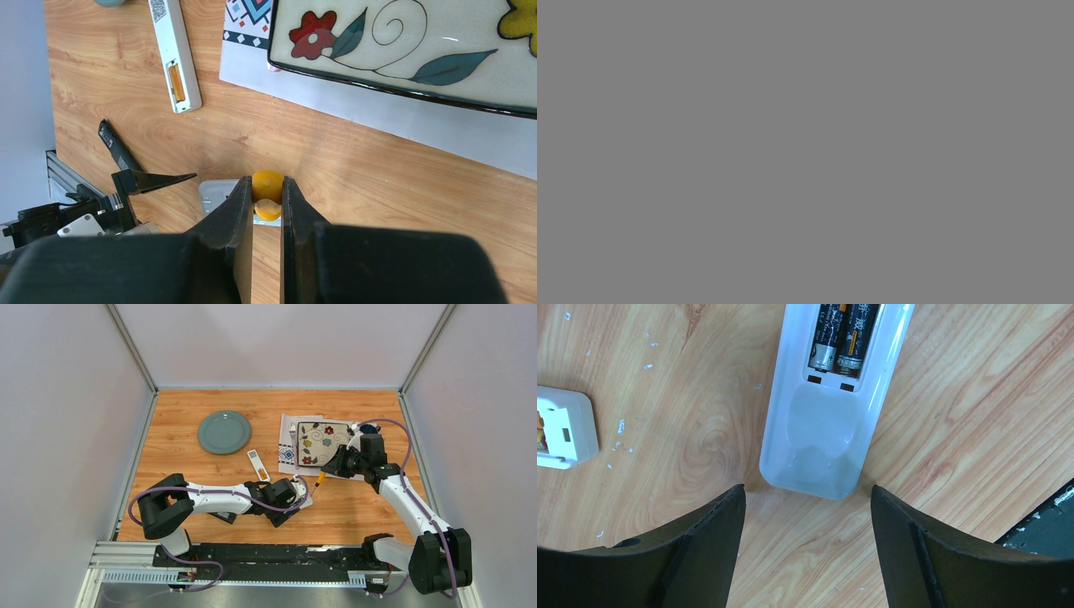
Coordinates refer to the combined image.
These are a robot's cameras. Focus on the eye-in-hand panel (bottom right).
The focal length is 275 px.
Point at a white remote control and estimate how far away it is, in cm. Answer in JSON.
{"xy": [825, 424], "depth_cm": 12.2}
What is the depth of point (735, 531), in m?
0.13
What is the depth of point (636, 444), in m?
0.15
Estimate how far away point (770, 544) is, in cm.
16.9
